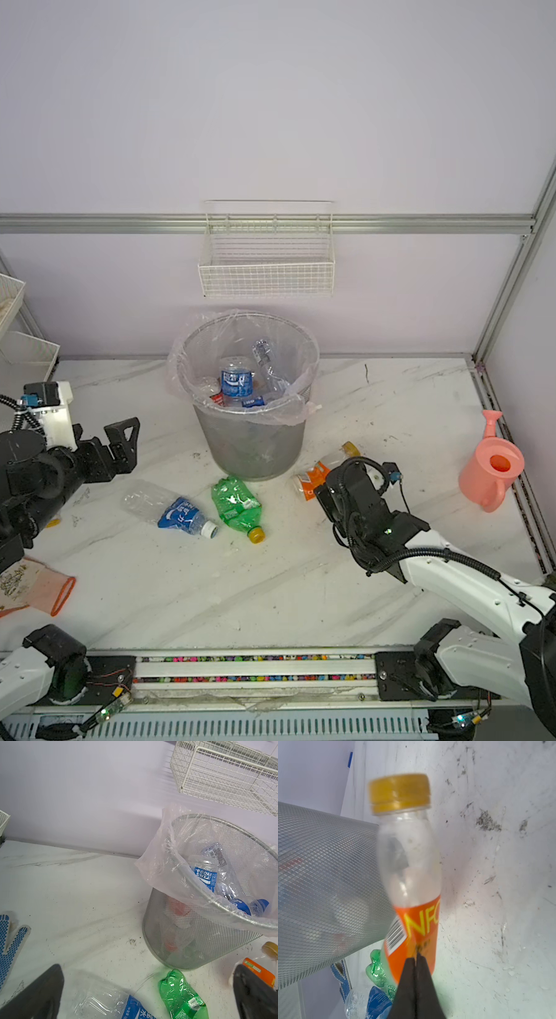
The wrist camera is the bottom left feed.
Measured from the camera, the blue-labelled bottle @ [119, 1009] is 13.4 inches away.
The left/right gap between the gripper fingers and the blue-labelled bottle @ [119, 1009] measures 2.3 inches to the left.
